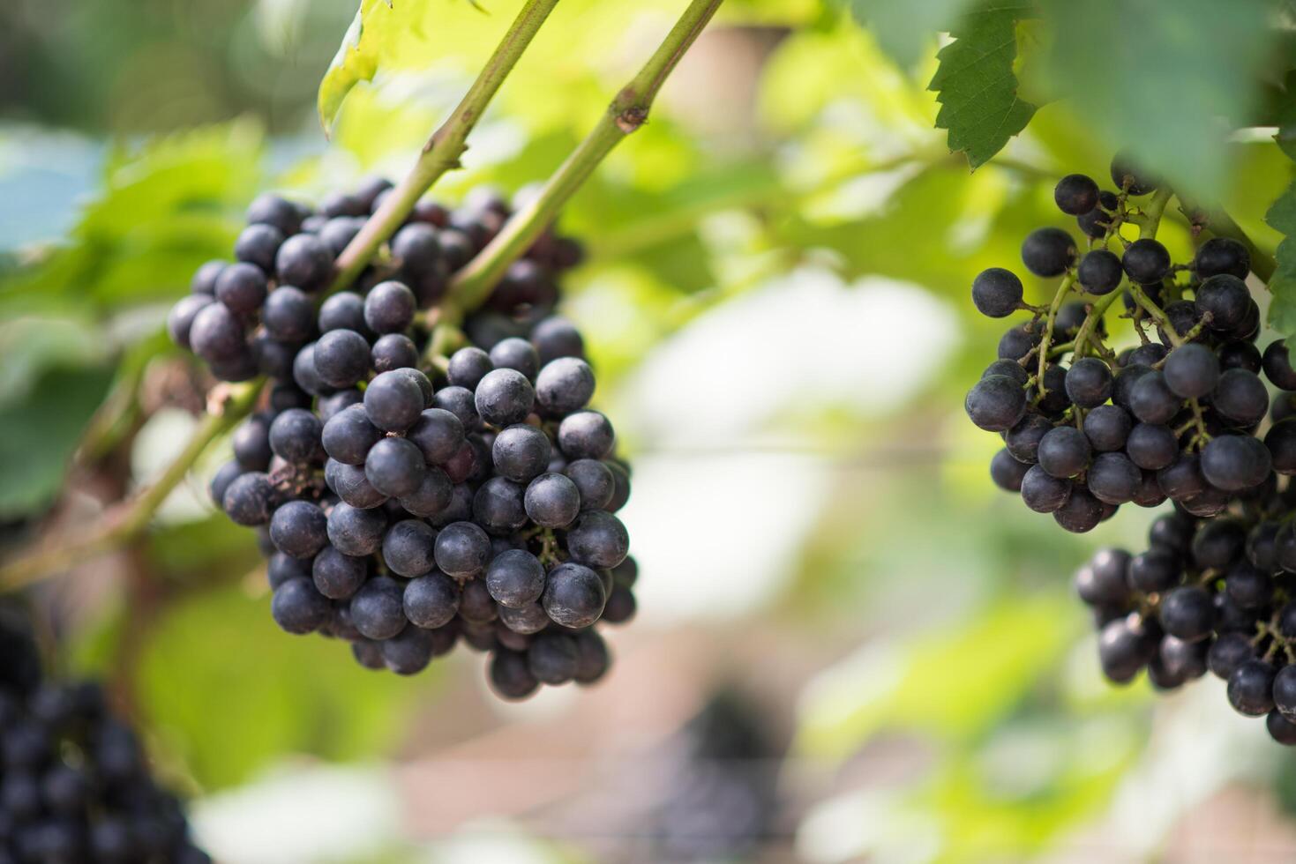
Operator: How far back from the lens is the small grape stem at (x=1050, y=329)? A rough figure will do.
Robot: 49 centimetres
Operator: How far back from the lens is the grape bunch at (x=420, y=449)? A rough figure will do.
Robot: 49 centimetres
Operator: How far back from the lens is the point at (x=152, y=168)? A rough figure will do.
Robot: 73 centimetres
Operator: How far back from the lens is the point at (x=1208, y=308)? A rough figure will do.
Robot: 48 centimetres
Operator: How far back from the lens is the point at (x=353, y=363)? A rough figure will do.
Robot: 52 centimetres
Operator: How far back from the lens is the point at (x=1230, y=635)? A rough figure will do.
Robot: 52 centimetres
